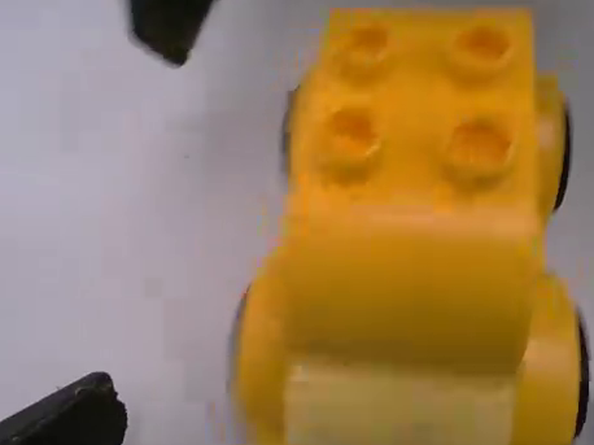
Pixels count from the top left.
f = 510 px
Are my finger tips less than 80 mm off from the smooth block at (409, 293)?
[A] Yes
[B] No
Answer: A
